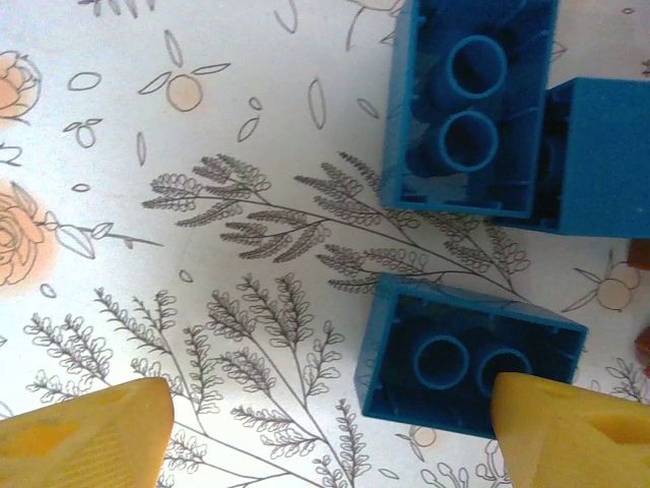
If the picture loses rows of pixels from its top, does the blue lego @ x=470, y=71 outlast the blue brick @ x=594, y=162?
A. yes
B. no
B
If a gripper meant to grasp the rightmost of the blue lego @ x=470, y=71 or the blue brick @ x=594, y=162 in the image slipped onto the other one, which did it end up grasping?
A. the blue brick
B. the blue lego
B
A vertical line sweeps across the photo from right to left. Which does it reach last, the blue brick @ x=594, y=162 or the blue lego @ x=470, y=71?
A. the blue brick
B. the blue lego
B
